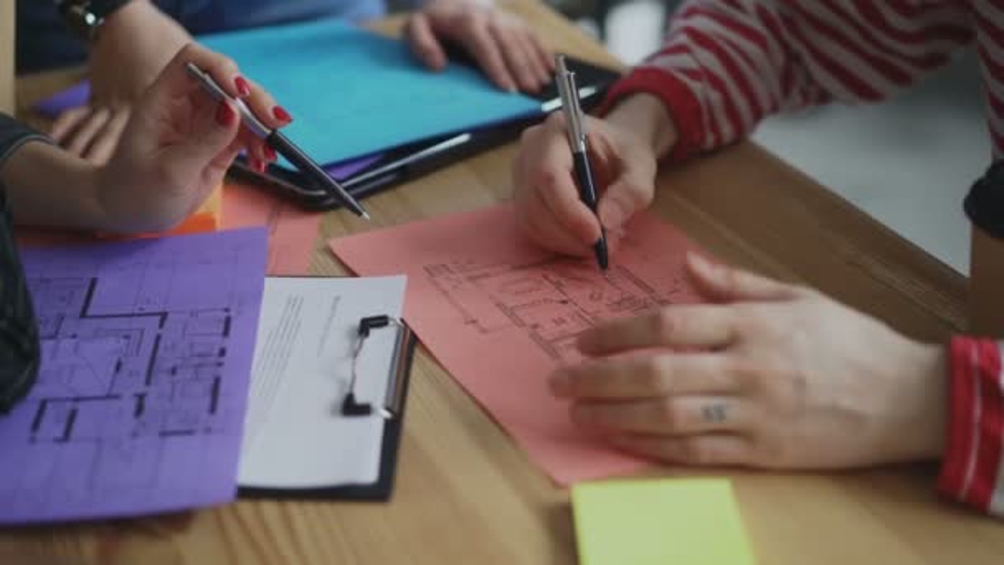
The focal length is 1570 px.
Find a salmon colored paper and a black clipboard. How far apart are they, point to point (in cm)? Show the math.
Salmon colored paper: at (519, 316), depth ~ 91.3 cm
Black clipboard: at (428, 147), depth ~ 107.5 cm
Gap in the image plane ~ 12.7 cm
Depth gap = 107.5 - 91.3 = 16.2 cm
Distance = sqrt(gap in the image plane**2 + depth gap**2) = sqrt(12.7**2 + 16.2**2) = 20.6 cm
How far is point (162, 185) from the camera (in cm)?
96.2
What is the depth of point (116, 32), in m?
1.157
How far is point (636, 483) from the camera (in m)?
0.796
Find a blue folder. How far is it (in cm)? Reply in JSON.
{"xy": [362, 90], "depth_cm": 114.2}
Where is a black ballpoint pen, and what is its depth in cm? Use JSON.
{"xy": [580, 149], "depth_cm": 96.3}
